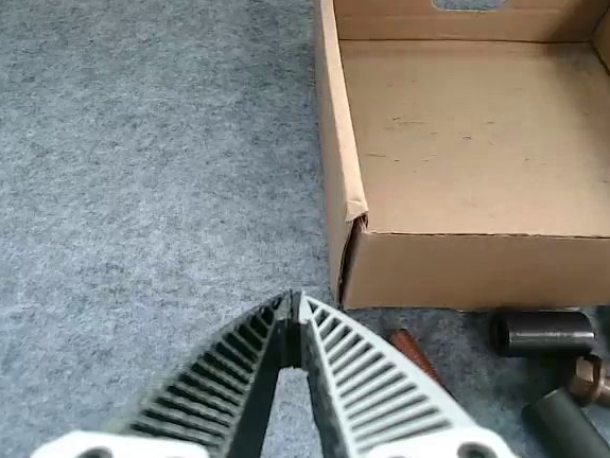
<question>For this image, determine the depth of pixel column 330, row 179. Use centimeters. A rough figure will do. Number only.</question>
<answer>19</answer>
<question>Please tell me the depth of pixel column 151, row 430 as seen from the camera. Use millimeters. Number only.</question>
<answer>84</answer>
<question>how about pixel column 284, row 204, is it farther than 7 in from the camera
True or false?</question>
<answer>true</answer>
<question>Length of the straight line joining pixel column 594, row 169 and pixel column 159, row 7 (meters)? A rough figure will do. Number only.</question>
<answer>0.28</answer>
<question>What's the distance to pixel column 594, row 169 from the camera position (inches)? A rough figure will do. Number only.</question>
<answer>9</answer>
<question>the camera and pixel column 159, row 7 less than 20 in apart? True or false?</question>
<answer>true</answer>
